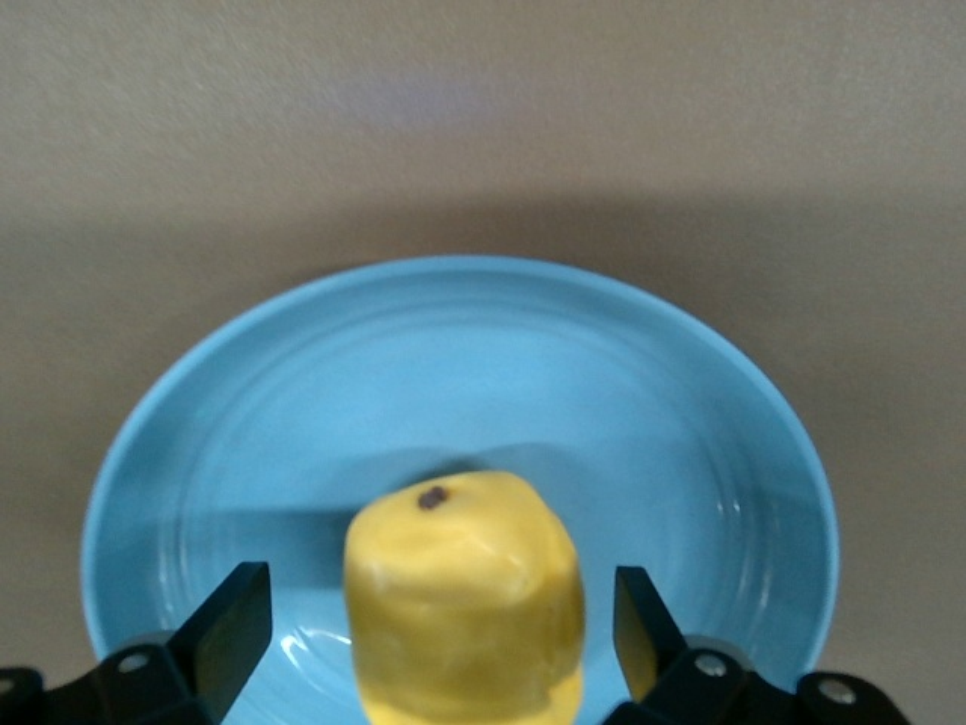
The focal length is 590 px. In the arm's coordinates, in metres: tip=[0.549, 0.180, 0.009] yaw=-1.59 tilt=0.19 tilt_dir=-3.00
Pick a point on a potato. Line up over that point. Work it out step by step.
Potato: pixel (465, 597)
Going straight down, the gripper lands at: (448, 577)
Error right in the image ≈ 0.005 m
Error up in the image ≈ 0.014 m (measured in the arm's xy plane; from this camera angle, the point appears below the landing spot)
Image right, in the arm's axes = (cos(yaw), sin(yaw)) = (cos(-1.59), sin(-1.59)) = (-0.019, -1.000)
Image up, in the arm's axes = (-sin(yaw), cos(yaw)) = (1.000, -0.019)
Move = error right × image right + error up × image up = 0.005 × (-0.019, -1.000) + 0.014 × (1.000, -0.019) = (0.014, -0.005) m
New position = tip + move = (0.549, 0.180) + (0.014, -0.005) = (0.563, 0.175) m
Distance to move = √(0.014² + (-0.005)²) = 0.015 m
Already lined up (within 0.02 m)? 0.015 < 0.02, so yes
